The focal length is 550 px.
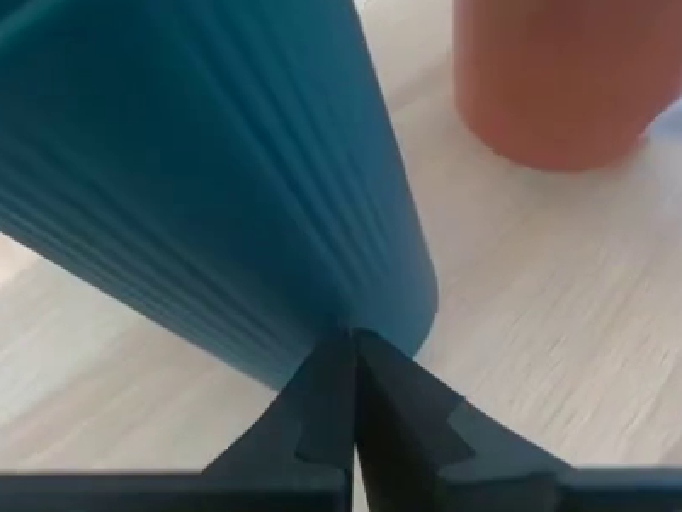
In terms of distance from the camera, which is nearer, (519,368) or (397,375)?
(397,375)

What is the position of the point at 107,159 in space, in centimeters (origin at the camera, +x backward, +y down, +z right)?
(-6.7, -1.2, -2.9)

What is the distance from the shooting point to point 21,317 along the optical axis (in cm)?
19.3

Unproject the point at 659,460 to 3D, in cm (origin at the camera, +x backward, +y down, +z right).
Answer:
(-15.6, 5.6, 8.7)

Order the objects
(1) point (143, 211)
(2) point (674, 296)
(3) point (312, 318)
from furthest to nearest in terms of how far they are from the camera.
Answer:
(2) point (674, 296) > (3) point (312, 318) > (1) point (143, 211)

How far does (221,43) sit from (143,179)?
20 millimetres

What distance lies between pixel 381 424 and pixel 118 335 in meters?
0.133

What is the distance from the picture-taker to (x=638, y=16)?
142mm

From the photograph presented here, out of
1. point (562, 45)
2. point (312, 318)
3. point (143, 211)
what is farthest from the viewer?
point (562, 45)

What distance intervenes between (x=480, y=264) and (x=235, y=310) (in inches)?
4.36

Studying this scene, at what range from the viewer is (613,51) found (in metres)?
0.154

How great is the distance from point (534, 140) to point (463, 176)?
0.027 meters

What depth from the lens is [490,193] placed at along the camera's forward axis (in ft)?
0.668

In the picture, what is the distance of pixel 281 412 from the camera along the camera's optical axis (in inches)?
2.75

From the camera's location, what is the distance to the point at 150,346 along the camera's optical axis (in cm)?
18.4

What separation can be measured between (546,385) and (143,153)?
14.2 centimetres

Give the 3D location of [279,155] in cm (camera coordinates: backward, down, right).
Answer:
(-8.2, -1.5, -0.9)

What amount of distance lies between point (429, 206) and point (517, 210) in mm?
31

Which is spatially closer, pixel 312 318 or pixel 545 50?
pixel 312 318

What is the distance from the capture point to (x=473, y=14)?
17.3 centimetres

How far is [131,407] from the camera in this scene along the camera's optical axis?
0.174 m

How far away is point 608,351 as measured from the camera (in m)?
0.172

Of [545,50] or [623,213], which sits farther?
[623,213]
